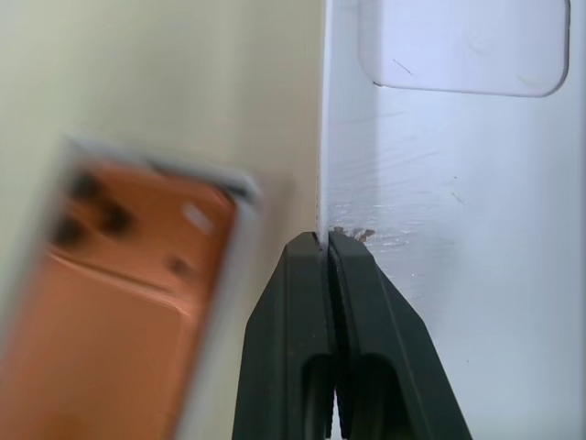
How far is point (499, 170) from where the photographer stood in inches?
4.72

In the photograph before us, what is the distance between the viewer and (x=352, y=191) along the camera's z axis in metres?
0.113

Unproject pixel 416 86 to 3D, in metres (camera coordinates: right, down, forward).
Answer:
(0.043, -0.045, 0.122)

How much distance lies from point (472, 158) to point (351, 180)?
0.141ft

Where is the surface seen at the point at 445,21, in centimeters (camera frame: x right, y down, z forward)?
(5.5, -7.0, 12.6)

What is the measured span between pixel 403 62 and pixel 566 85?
0.193ft

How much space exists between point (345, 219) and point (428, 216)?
1.12 inches

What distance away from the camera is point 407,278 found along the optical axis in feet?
0.364

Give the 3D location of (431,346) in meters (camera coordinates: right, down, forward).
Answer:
(0.025, 0.022, 0.062)

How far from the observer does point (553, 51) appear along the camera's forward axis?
125mm

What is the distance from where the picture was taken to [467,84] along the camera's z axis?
0.123 metres

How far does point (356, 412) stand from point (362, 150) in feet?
0.260

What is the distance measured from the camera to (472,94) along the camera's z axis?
123 millimetres

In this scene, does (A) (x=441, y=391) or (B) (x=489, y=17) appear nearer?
(A) (x=441, y=391)

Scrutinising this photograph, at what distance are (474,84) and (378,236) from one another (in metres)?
0.064

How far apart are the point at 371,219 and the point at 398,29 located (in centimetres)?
6.8

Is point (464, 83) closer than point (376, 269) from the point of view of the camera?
No

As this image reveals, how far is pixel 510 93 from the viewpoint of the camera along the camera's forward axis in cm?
12.4

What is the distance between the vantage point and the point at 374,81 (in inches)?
4.77

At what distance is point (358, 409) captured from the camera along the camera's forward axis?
6.2 cm

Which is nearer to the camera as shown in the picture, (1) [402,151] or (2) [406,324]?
(2) [406,324]
